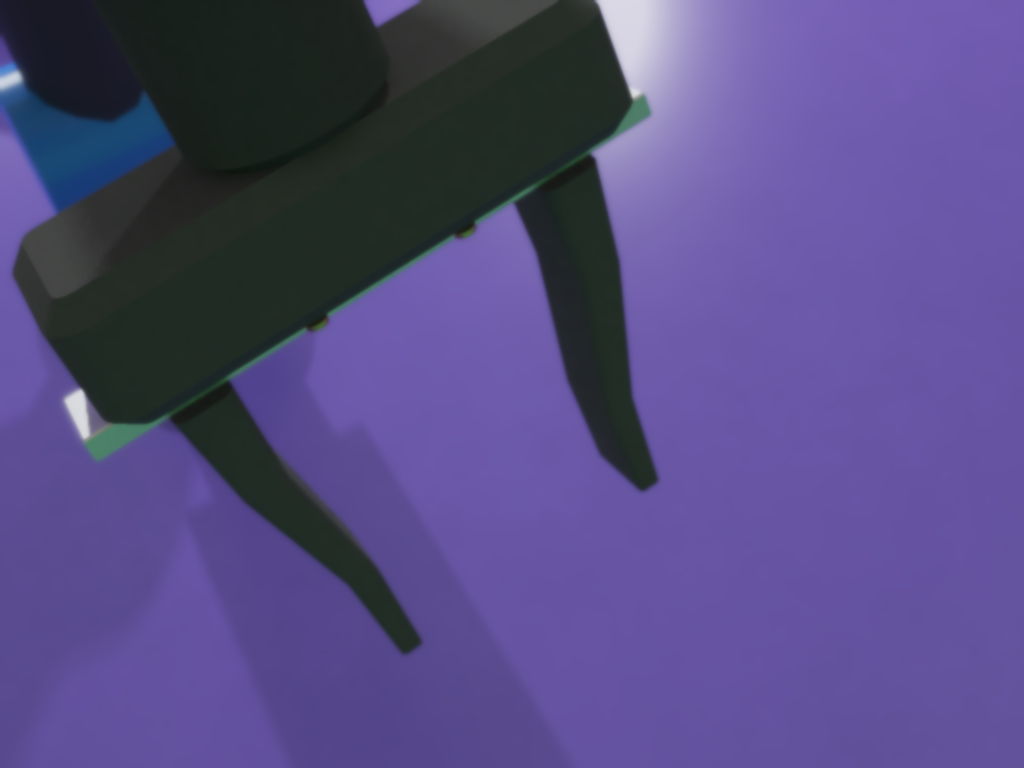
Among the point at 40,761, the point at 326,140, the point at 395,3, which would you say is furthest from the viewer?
the point at 395,3

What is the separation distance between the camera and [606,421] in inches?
13.12

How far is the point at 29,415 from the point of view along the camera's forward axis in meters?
0.803

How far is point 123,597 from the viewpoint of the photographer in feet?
2.429

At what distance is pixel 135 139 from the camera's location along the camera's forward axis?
72.5cm

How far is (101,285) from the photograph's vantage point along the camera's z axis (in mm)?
253

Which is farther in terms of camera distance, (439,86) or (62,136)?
(62,136)

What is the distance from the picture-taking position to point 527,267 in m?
0.842

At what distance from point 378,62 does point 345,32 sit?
0.42 inches

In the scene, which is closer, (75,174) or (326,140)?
(326,140)

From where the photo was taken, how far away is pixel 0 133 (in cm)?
91.9

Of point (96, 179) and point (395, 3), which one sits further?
point (395, 3)

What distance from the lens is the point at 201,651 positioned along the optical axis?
72.2 cm

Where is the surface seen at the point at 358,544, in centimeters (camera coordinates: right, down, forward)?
(-3.4, 3.5, 31.9)

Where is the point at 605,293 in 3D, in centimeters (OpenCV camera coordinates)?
(2.0, -1.9, 31.2)

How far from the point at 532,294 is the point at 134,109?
0.795 feet

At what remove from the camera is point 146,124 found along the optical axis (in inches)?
28.56

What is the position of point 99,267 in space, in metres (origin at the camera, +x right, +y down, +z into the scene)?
(-0.073, -0.021, 0.256)

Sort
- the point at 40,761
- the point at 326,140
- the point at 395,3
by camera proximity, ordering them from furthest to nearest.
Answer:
the point at 395,3 > the point at 40,761 > the point at 326,140

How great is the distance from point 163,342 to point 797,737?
499 millimetres

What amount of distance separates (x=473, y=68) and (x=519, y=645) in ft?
1.593

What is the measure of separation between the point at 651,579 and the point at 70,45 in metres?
0.380

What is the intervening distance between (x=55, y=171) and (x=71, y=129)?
22mm
